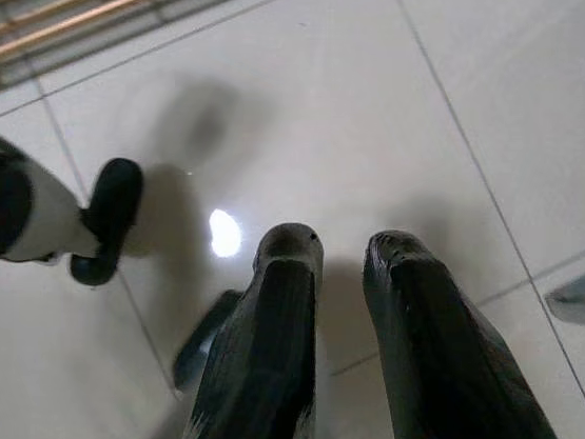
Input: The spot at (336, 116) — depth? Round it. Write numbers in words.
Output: sixty-five centimetres
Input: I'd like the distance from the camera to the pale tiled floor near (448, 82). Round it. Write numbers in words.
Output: sixty-six centimetres
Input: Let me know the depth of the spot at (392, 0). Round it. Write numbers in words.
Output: sixty-six centimetres
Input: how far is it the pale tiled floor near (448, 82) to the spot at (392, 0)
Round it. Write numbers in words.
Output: sixteen centimetres
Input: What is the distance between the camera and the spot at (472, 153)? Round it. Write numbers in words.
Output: sixty-five centimetres
